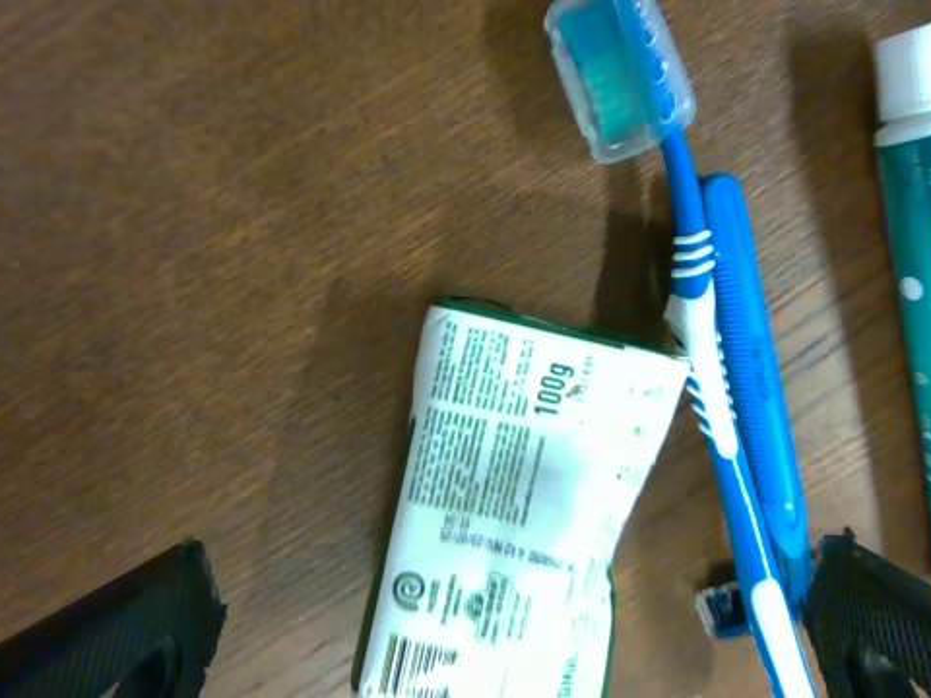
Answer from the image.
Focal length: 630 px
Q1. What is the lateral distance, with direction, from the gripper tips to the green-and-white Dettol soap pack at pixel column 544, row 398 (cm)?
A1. Right: 0.6 cm

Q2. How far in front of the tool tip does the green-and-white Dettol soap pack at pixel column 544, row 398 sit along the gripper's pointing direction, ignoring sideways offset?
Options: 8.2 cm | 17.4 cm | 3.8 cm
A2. 3.8 cm

